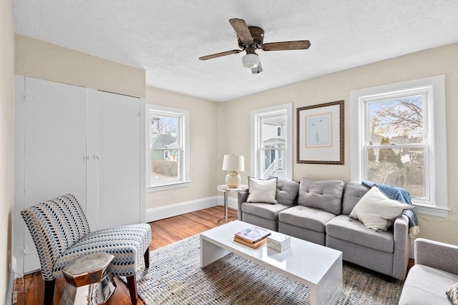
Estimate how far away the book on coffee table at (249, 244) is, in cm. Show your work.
Endpoints: (233, 240), (266, 240)
Physical size ≈ 32.4 cm
Size in the image = 266 - 233 = 33 px
Focal length ≈ 210 px
Depth = focal length × physical size / size in the image = 210 × 32.4 / 33 = 206.2 cm
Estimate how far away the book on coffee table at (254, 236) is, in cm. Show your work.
Endpoints: (234, 236), (270, 233)
Physical size ≈ 37.4 cm
Size in the image = √((270 - 234)² + (236 - 233)²) = 36 px
Depth = focal length × physical size / size in the image = 210 × 37.4 / 36 = 218.2 cm
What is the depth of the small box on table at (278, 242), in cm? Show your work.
Endpoints: (266, 242), (290, 242)
Physical size ≈ 22.7 cm
Size in the image = 290 - 266 = 24 px
Depth = focal length × physical size / size in the image = 210 × 22.7 / 24 = 198.6 cm
